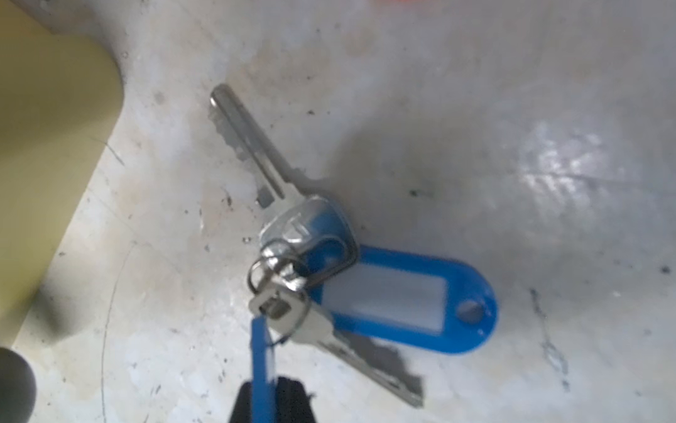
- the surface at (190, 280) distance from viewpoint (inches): 4.8
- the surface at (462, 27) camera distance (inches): 3.6
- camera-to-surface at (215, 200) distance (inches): 4.4
